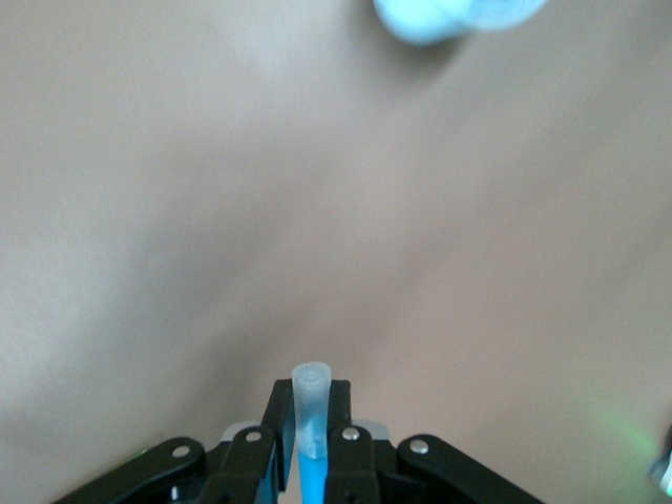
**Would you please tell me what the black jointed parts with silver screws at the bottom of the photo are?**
They are the fingers of a gripper.

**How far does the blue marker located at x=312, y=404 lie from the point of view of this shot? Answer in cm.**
14.3

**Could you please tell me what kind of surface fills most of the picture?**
A plain, smooth greyish-beige surface.

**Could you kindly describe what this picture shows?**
A black gripper holds a slim blue item with a translucent whitish top over a plain greyish-beige surface, with a rounded light blue object partly visible at the top edge and a faint green glow at the lower right.

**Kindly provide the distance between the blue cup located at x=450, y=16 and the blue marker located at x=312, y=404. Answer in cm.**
22.4

